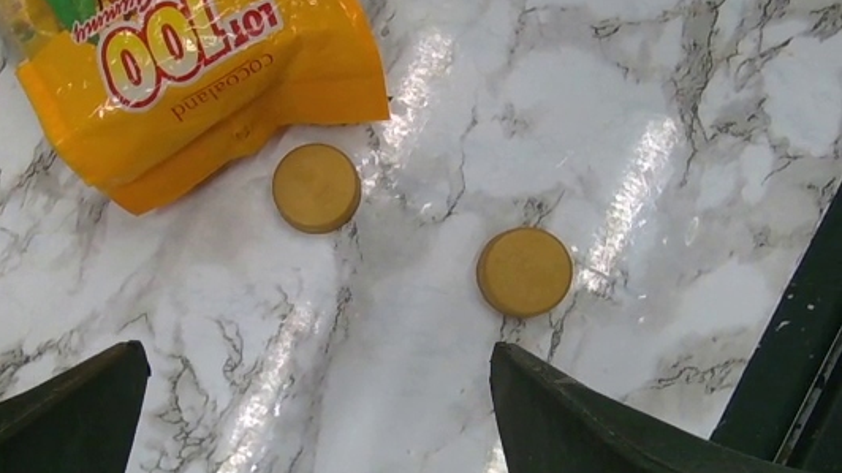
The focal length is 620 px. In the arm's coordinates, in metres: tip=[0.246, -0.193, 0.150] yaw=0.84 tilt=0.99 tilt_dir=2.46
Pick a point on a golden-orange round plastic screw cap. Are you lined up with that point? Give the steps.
Golden-orange round plastic screw cap: pixel (524, 264)
Spot straight below the gripper: (352, 354)
Error right in the image ≈ 0.076 m
Error up in the image ≈ 0.039 m
Image right, in the arm's axes = (cos(yaw), sin(yaw)) = (cos(0.84), sin(0.84)) = (0.667, 0.745)
Image up, in the arm's axes = (-sin(yaw), cos(yaw)) = (-0.745, 0.667)
Move = error right × image right + error up × image up = 0.076 × (0.667, 0.745) + 0.039 × (-0.745, 0.667) = (0.022, 0.083) m
Target = tip + move = (0.246, -0.193) + (0.022, 0.083) = (0.268, -0.110) m
Distance to move = √(0.022² + 0.083²) = 0.086 m
Lined up (within 0.02 m)? 0.086 ≥ 0.02, so no
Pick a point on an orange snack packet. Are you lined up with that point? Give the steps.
Orange snack packet: pixel (184, 26)
Spot straight below the gripper: (352, 354)
Error right in the image ≈ -0.054 m
Error up in the image ≈ 0.118 m
Image right, in the arm's axes = (cos(yaw), sin(yaw)) = (cos(0.84), sin(0.84)) = (0.667, 0.745)
Image up, in the arm's axes = (-sin(yaw), cos(yaw)) = (-0.745, 0.667)
Move = error right × image right + error up × image up = -0.054 × (0.667, 0.745) + 0.118 × (-0.745, 0.667) = (-0.124, 0.038) m
Target = tip + move = (0.246, -0.193) + (-0.124, 0.038) = (0.122, -0.155) m
Distance to move = √((-0.124)² + 0.038²) = 0.130 m
Lined up (within 0.02 m)? 0.130 ≥ 0.02, so no
